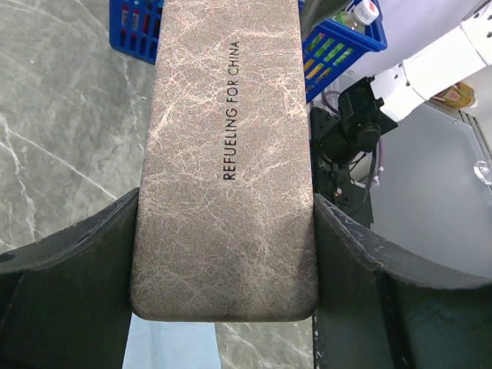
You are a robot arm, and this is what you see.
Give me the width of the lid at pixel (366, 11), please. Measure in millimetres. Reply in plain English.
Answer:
A grasp on the lid at pixel (366, 11) requires a jaw opening of about 29 mm.
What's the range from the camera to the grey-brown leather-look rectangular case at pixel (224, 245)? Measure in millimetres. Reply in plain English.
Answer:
The estimated depth of the grey-brown leather-look rectangular case at pixel (224, 245) from the camera is 120 mm.
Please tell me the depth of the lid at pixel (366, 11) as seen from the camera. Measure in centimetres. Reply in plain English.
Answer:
The lid at pixel (366, 11) is at a depth of 45.5 cm.
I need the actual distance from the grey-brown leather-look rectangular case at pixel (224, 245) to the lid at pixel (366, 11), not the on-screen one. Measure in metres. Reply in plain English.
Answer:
The lid at pixel (366, 11) lies at a distance from the grey-brown leather-look rectangular case at pixel (224, 245) of about 0.436 m.
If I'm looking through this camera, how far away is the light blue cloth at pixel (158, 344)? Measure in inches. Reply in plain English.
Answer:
The camera is separated from the light blue cloth at pixel (158, 344) by 13.9 in.
